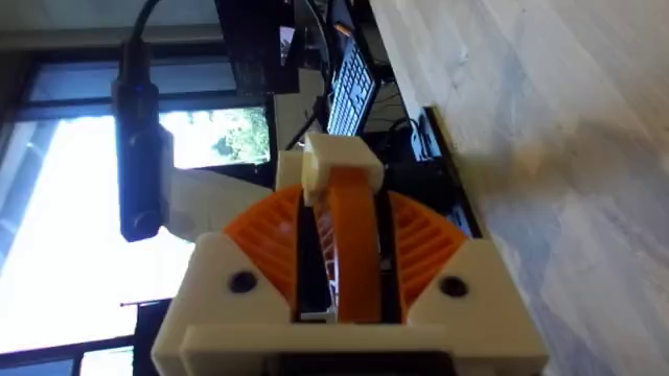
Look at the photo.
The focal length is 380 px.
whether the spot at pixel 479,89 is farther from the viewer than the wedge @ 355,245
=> Yes
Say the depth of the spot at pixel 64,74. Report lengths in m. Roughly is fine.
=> About 2.90 m
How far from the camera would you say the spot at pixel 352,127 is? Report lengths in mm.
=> About 897 mm
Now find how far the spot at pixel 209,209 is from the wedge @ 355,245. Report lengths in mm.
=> About 188 mm
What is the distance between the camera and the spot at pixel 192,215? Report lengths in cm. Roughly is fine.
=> About 29 cm
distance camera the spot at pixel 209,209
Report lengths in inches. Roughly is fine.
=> About 11 in
